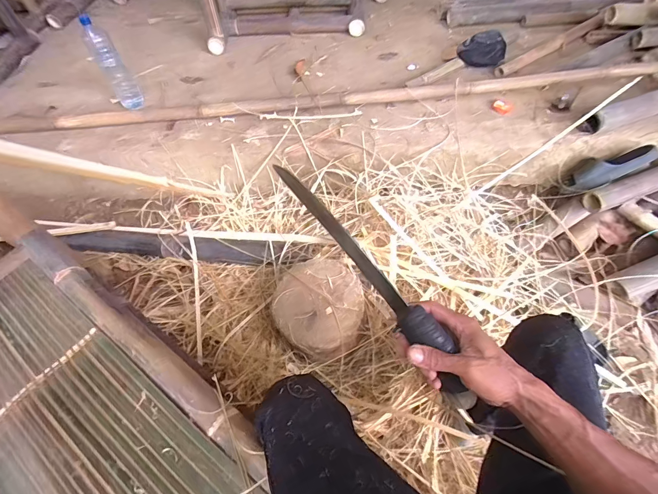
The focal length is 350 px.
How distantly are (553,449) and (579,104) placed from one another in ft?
3.92

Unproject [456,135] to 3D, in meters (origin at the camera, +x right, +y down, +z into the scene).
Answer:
(0.428, -0.375, 1.169)

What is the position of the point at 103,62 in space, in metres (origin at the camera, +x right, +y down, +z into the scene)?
(-0.800, -0.654, 1.237)

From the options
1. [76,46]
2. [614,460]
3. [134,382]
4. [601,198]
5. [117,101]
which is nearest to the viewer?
[614,460]

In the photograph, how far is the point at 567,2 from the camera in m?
1.43

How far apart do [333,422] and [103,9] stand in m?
2.39

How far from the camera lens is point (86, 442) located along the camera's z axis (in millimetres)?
593

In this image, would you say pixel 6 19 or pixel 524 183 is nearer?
pixel 524 183

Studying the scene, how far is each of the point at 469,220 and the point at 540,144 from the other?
1.147 feet

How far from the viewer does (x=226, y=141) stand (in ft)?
3.96

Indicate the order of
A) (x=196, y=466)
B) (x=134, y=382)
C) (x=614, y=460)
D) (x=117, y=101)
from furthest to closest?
(x=117, y=101)
(x=134, y=382)
(x=196, y=466)
(x=614, y=460)

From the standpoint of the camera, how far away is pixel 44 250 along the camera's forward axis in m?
0.85

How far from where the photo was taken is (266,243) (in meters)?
1.11

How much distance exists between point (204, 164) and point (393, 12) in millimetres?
1187

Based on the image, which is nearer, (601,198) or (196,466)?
(196,466)

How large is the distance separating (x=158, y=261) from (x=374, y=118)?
903 millimetres

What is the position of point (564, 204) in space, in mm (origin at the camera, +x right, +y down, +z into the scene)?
(790, -143, 1169)

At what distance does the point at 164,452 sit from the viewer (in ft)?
1.90

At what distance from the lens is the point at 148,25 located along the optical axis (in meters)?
1.78

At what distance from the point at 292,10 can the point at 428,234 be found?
4.332 ft

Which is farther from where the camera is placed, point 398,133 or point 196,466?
point 398,133

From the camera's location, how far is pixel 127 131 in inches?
51.03

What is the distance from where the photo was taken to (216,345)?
102.9 centimetres
